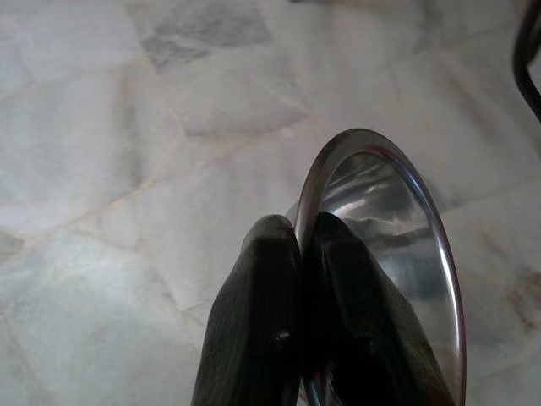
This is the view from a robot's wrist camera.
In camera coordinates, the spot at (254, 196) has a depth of 0.686 m.
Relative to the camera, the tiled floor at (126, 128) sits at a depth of 0.695 m.
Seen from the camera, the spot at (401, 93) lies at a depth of 0.782 m.
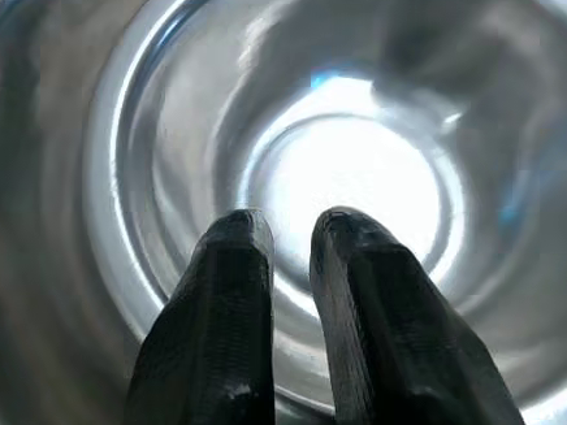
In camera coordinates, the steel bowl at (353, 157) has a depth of 0.154 m.
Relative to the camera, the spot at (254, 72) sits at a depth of 0.139 m.
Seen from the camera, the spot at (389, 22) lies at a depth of 0.143 m.
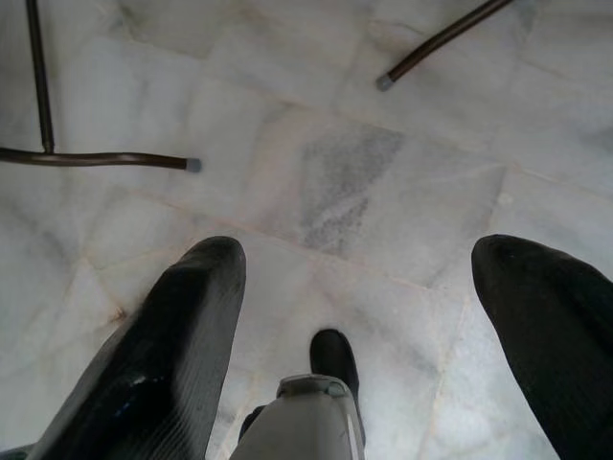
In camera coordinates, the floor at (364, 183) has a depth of 0.695 m.
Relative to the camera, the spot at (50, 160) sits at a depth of 0.628 m.
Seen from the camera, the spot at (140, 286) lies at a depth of 0.714 m.
